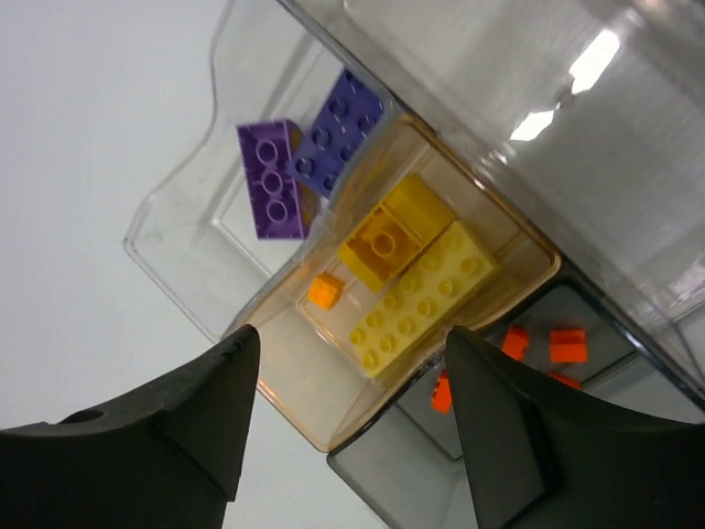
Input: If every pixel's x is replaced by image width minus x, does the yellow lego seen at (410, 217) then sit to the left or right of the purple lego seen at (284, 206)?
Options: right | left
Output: left
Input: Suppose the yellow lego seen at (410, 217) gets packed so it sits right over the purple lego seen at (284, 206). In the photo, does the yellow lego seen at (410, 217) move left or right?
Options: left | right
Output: left
